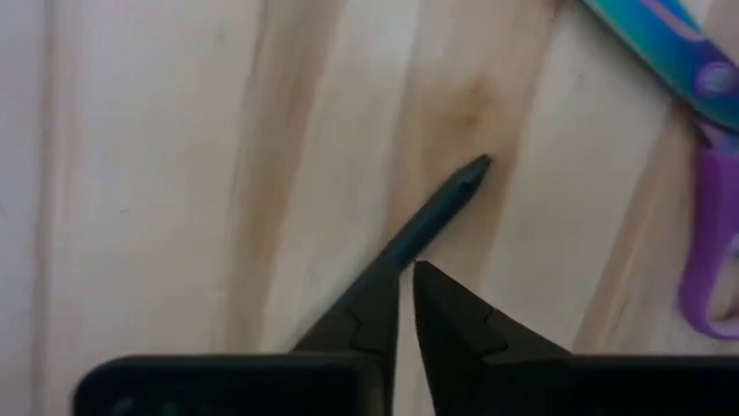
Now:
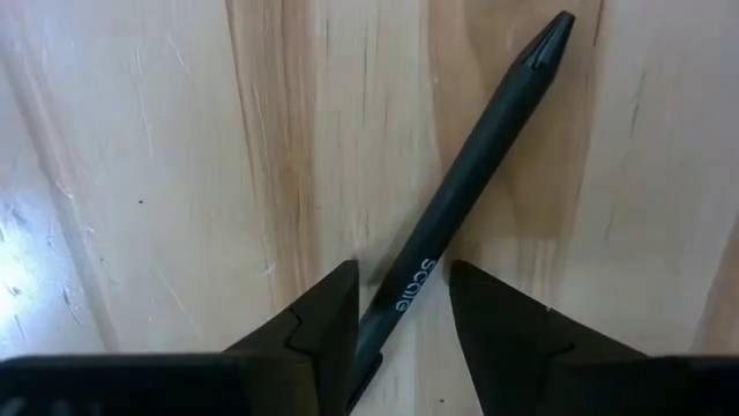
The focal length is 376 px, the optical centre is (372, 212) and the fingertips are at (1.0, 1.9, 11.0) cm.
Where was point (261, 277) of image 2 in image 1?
[213, 297]
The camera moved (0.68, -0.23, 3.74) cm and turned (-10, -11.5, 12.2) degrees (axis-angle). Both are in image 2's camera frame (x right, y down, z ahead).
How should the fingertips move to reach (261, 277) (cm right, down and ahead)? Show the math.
Same point in image 1: (213, 297)
Lens distortion: small
Corrected for the turn = (213, 297) rotated by (10, 11.5, -12.2) degrees = (312, 249)
Parallax in x = 312 - 261 = 51 px
Pixels from centre = 312 - 372 = -60 px
Depth = (focal length · move right - pixels from centre · move ahead) / parallax = (376 · 0.68 - (-60) · 3.74) / 51 = (255.68 - (-224.4)) / 51 = 480.08 / 51 = 9.4 cm
Right of the camera = (x - centre x) · depth / focal length = (261 - 372) · 9.4 / 376 = -2.8 cm
Down from the camera = (y - centre y) · depth / focal length = (277 - 212) · 9.4 / 376 = 1.6 cm
Offset = (right, down, depth) - fingertips = (-2.8, 1.6, 9.4) - (1.0, 1.9, 11.0) = (-3.8, -0.3, -1.6) cm
Between the fingers? maybe
